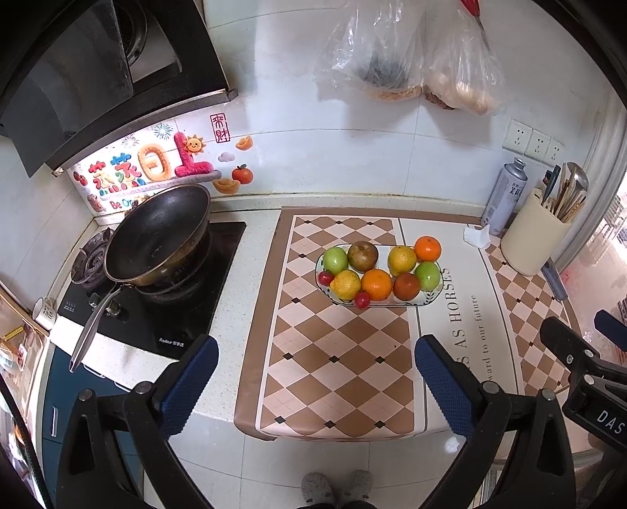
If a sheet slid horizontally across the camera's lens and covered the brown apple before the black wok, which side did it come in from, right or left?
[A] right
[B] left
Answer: [A]
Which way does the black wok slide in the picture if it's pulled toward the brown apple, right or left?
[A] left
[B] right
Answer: [B]
